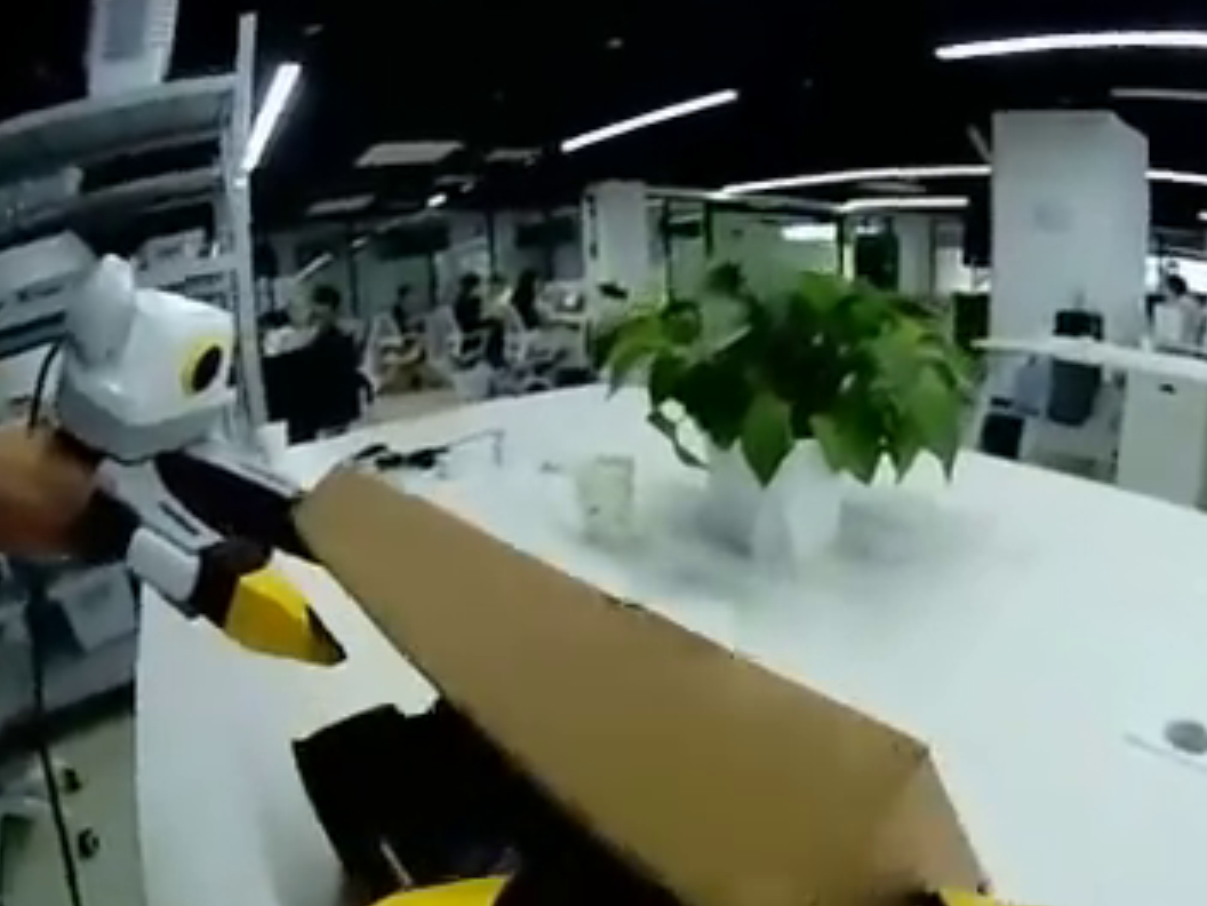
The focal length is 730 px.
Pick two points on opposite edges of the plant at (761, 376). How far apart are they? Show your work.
True size ≈ 36.6 cm
Endpoints: (599, 360), (968, 398)
Size in pixels = √((968 - 599)² + (398 - 360)²) = 371 px
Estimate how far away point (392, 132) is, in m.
4.611
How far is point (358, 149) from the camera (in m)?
4.779
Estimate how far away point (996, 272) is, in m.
5.010
